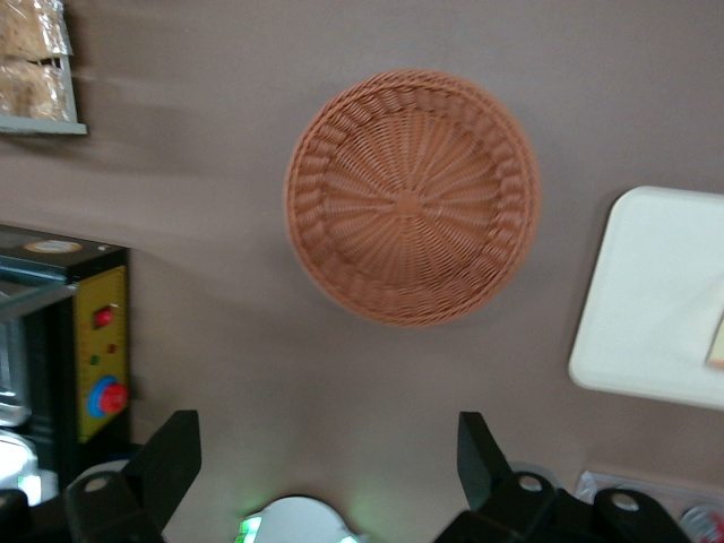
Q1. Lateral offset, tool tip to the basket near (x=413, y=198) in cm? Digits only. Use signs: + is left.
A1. -7.4

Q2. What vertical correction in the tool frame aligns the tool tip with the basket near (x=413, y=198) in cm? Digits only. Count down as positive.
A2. -8.5

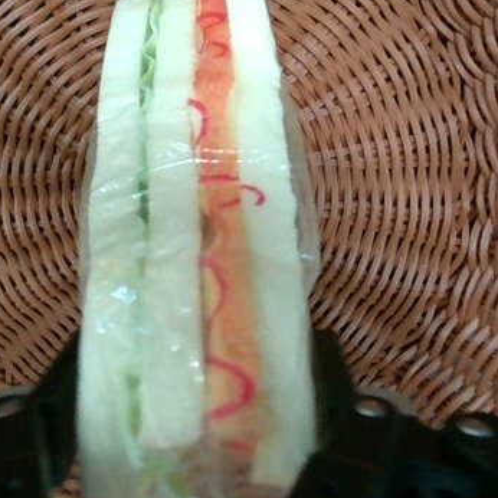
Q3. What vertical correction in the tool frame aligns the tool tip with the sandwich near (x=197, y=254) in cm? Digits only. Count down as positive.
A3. -4.0

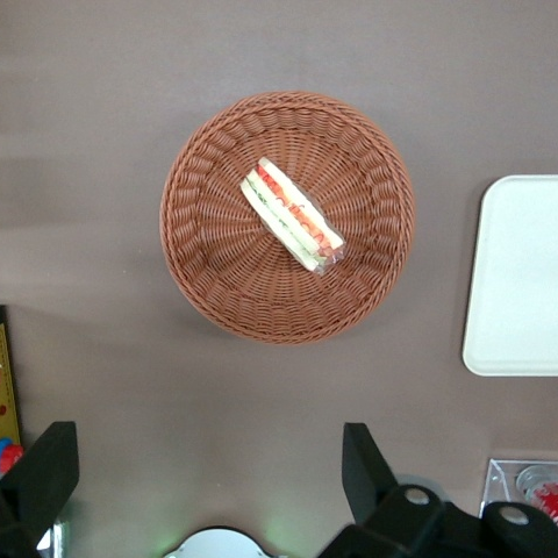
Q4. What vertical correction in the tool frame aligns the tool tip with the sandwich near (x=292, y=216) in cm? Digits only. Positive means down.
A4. -7.1

